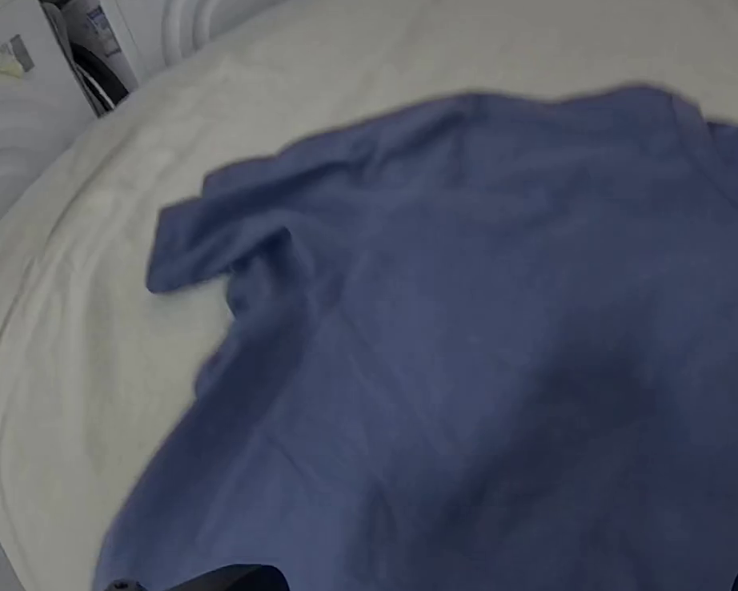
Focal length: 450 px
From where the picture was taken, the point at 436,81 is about 13.6 in away.
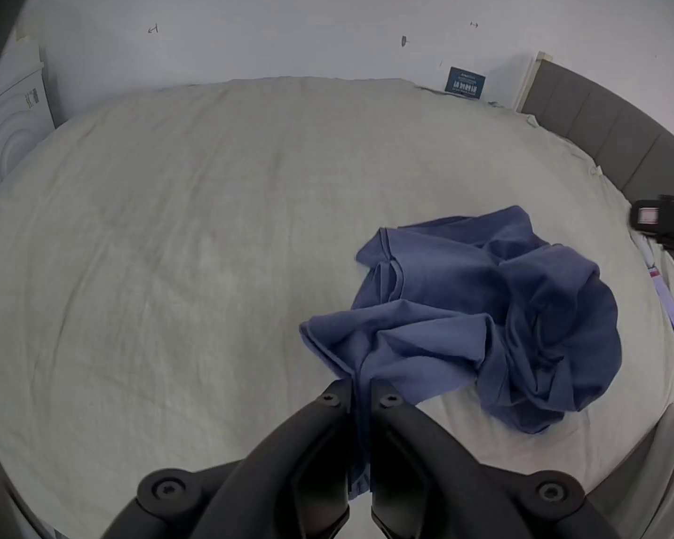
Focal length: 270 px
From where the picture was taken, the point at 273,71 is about 32.0 in away.
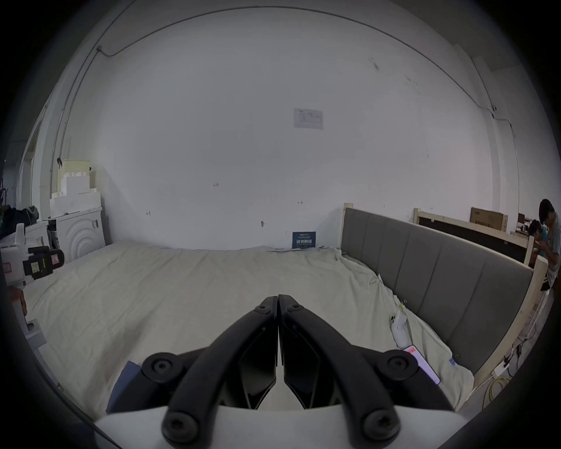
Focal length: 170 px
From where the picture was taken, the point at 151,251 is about 38.0 in away.
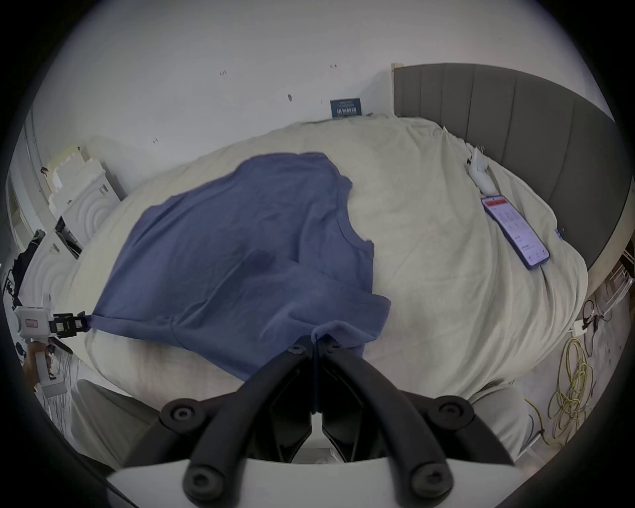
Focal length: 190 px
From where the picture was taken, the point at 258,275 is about 9.2 in away.
